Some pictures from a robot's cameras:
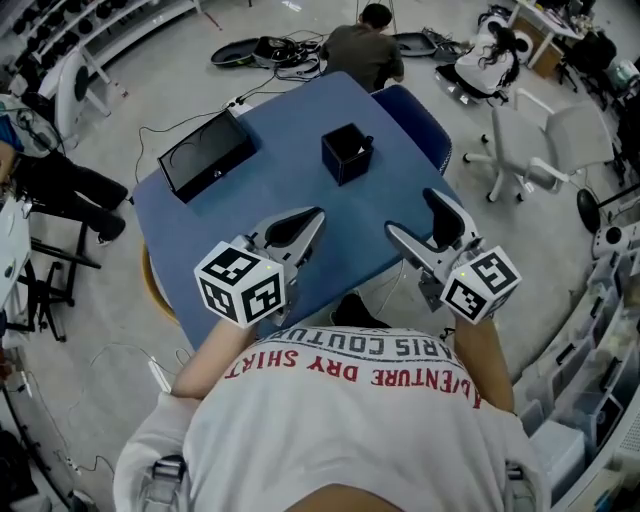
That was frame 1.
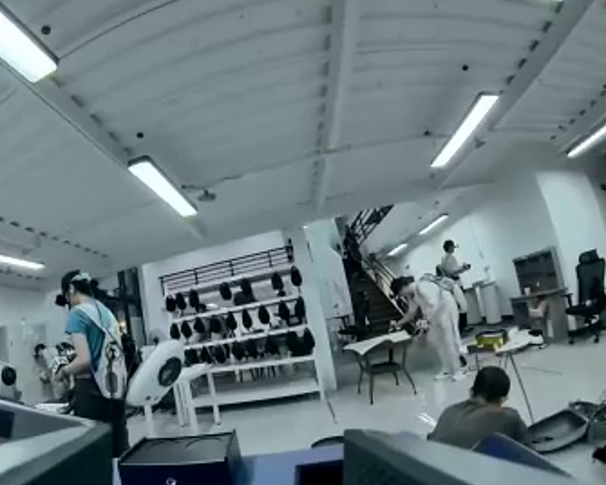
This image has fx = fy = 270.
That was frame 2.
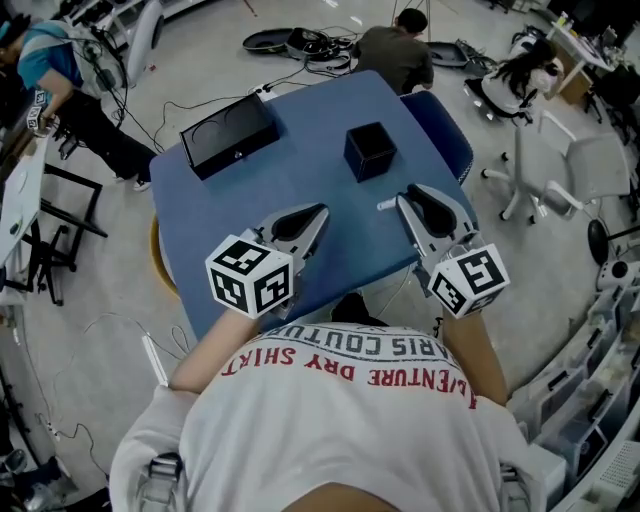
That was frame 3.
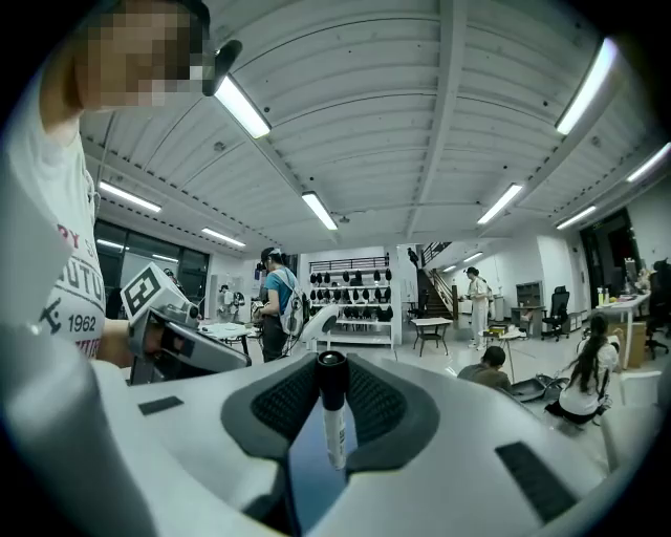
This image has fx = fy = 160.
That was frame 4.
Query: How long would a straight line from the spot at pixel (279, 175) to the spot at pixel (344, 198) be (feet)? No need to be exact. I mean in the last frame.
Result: Approximately 4ft.
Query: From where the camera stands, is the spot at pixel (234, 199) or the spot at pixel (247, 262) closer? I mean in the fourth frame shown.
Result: The spot at pixel (234, 199).
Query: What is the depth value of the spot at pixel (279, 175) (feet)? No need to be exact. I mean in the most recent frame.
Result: Approximately 6ft.
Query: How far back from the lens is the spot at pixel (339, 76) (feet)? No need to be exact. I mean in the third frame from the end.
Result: Approximately 6ft.
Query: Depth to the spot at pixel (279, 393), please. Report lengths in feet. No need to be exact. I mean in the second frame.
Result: Approximately 11ft.
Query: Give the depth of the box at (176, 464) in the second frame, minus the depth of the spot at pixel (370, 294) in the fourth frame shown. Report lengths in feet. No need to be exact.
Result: -10ft.
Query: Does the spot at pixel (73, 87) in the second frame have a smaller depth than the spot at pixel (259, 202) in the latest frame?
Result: Yes.
